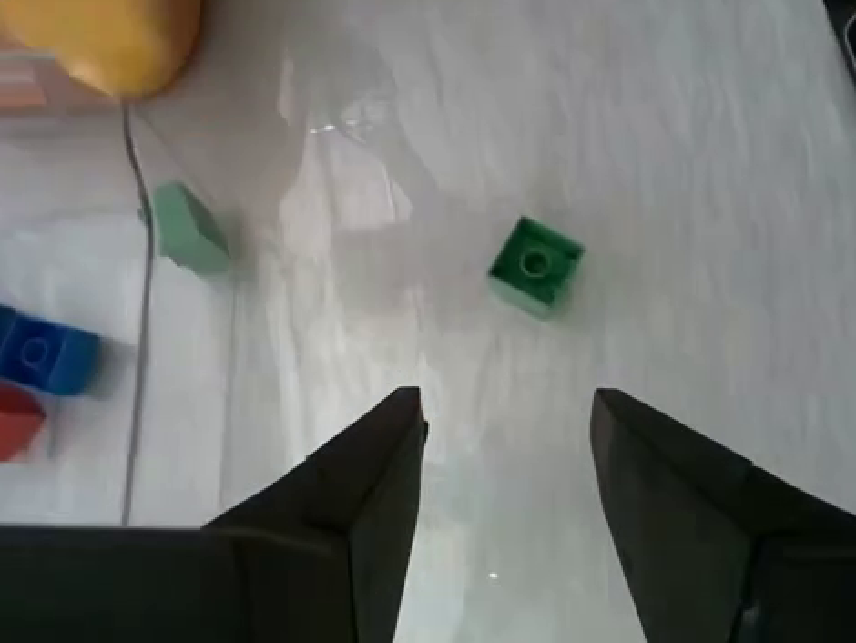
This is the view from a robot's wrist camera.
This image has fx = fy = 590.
### depth from camera for the green block at x=532, y=270
Measure in centimetres. Use a full sentence.
The green block at x=532, y=270 sits 26.7 cm from the camera.

### gripper aperture needed for the green block at x=532, y=270? Measure in centimetres. Use a full sentence.
A gripper closing on the green block at x=532, y=270 needs an opening of about 3.3 cm.

